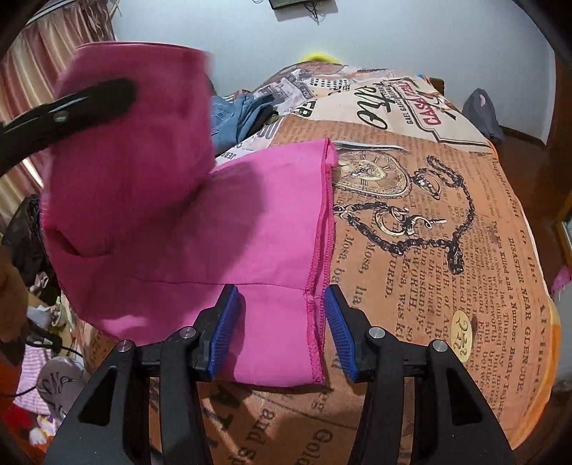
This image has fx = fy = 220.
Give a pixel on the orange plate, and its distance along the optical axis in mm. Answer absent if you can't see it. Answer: absent
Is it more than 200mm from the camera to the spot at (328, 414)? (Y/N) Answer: N
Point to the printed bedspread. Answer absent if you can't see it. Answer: (446, 250)
